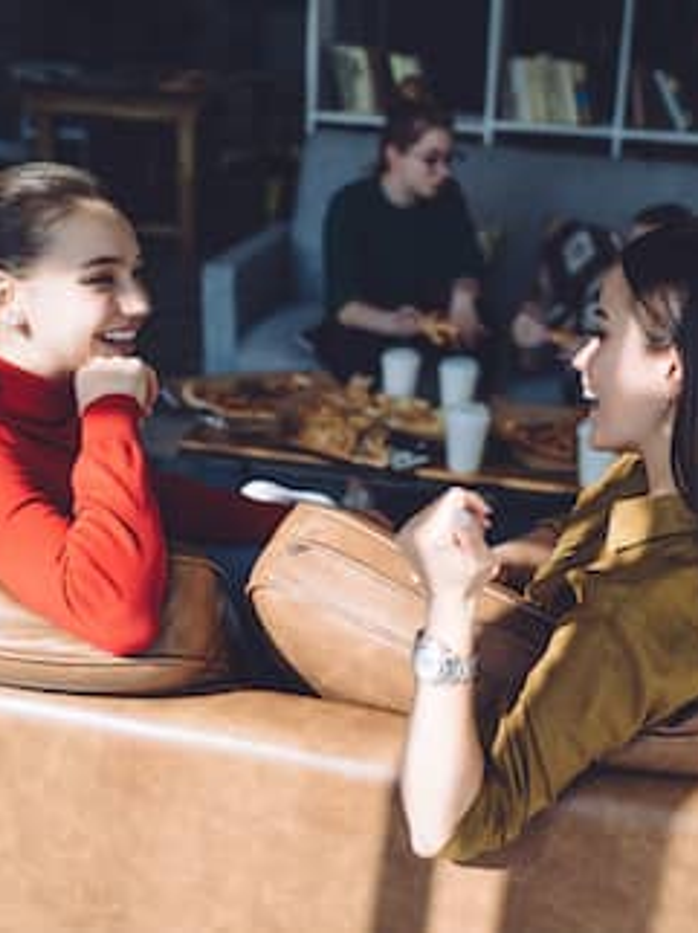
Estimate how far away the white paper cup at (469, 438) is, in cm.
250.8
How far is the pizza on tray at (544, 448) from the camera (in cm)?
265.0
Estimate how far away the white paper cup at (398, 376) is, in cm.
288.9
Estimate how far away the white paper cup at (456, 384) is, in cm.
278.3
